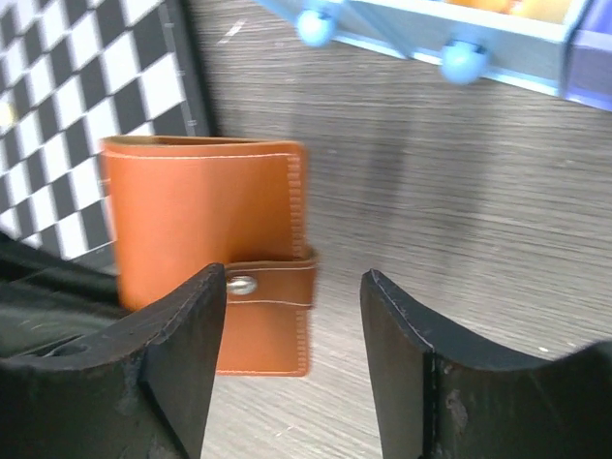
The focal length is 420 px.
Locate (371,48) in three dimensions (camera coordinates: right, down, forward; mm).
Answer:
(36, -99, 229)

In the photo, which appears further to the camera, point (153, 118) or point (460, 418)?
point (153, 118)

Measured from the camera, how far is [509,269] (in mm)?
201

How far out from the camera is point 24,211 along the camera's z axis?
39.0cm

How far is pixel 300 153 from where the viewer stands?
14.0 centimetres

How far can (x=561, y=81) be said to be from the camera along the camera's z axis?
162 millimetres

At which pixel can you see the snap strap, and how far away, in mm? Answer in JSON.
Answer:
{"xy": [275, 285], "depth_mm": 159}

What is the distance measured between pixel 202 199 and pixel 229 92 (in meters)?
0.160

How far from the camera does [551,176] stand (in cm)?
19.0

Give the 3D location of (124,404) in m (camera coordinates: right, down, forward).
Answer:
(-0.029, 0.028, 0.065)

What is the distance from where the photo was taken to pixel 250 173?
0.142 m

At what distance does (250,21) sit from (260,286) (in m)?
0.194

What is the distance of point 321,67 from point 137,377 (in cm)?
21.7

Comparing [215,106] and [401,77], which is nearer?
[401,77]

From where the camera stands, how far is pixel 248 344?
17.3 centimetres

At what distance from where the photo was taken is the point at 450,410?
0.211 feet

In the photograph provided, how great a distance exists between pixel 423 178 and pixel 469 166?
0.023 metres

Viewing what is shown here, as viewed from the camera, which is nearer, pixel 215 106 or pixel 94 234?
pixel 215 106
